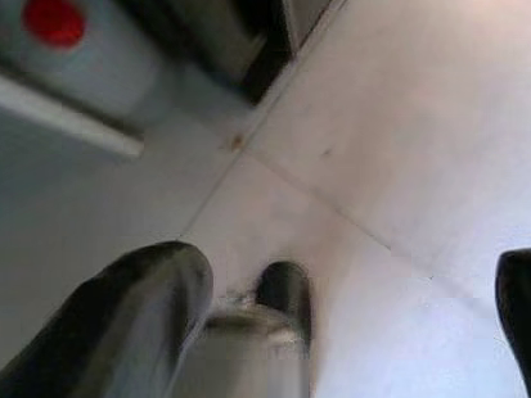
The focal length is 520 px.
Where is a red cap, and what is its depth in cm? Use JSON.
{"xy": [40, 23], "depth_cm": 42.0}
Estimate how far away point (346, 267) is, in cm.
61.6
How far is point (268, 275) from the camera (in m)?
0.618
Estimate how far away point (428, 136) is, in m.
0.610
